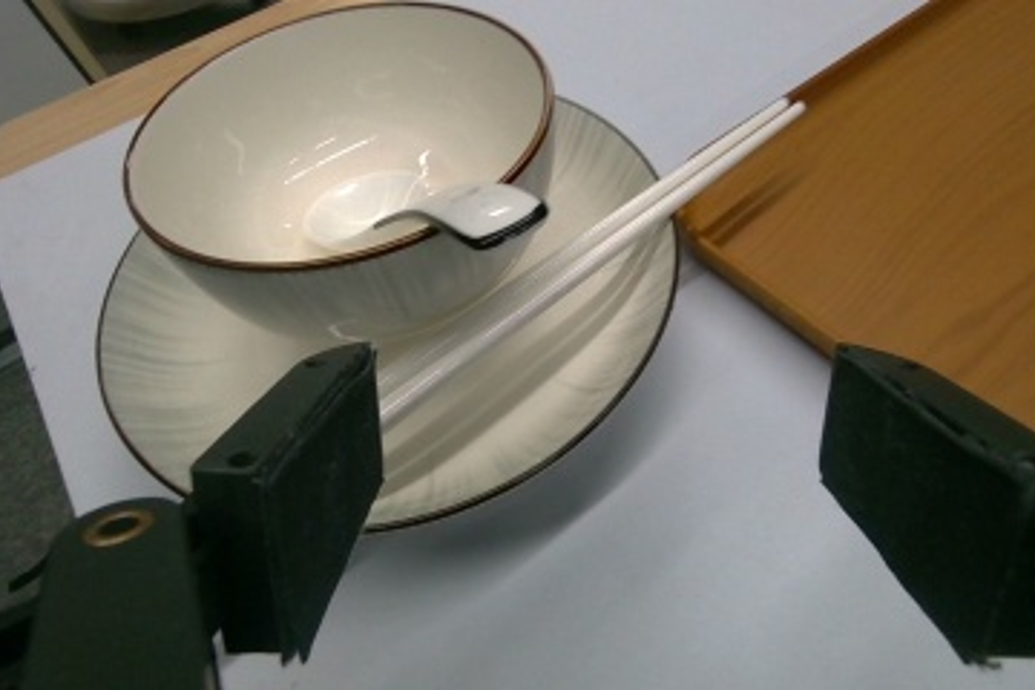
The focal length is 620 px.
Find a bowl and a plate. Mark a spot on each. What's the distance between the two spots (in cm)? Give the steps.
Bowl: pixel (380, 104), depth: about 19.7 cm
Plate: pixel (194, 363), depth: about 19.7 cm
Difference in the image plane: about 10.1 cm
Depth difference = 19.7 - 19.7 = 0.0 cm
Total distance = sqrt(difference in the image plane^2 + depth difference^2) = sqrt(10.1^2 + 0.0^2) = 10.1 cm
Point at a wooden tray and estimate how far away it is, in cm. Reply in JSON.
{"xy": [927, 225], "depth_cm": 21.4}
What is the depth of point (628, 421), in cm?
18.7
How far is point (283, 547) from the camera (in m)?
0.07
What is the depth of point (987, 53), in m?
0.27
